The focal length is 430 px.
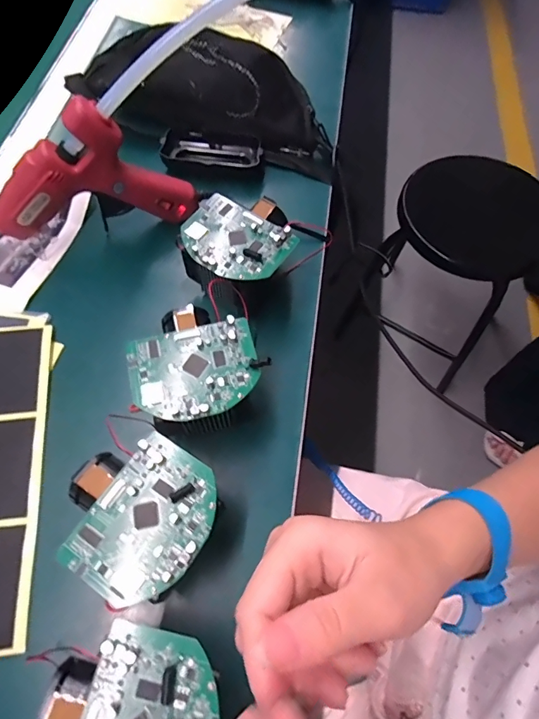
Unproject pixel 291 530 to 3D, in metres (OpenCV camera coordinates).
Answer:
(0.009, 0.072, 0.179)

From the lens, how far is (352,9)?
66.5 cm

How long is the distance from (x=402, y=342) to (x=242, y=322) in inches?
32.03

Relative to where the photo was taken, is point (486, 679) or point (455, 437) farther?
point (455, 437)

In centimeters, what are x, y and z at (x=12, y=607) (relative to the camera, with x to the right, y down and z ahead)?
(-17.9, 17.3, 29.7)

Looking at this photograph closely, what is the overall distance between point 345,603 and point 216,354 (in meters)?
0.20

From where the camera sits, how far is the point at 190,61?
458mm

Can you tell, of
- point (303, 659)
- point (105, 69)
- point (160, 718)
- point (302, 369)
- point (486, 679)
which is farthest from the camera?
point (105, 69)

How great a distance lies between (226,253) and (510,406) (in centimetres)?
93.0

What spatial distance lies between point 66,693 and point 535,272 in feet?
4.28

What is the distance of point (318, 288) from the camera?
42.4cm

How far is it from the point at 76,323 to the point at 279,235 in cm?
20.9

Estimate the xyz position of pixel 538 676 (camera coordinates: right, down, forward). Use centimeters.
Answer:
(15.4, 18.1, 24.4)

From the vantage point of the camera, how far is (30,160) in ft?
1.16

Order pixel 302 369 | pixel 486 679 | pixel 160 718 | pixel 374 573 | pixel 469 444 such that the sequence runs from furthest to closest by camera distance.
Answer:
pixel 469 444 → pixel 302 369 → pixel 486 679 → pixel 160 718 → pixel 374 573

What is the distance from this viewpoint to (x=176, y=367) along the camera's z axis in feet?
1.02

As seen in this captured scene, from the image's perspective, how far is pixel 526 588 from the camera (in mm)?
310

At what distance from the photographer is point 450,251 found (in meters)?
1.22

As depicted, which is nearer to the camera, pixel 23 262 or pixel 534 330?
pixel 23 262

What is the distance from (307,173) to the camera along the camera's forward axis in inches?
19.39

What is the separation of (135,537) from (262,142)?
1.421ft

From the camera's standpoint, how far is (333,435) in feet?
3.71
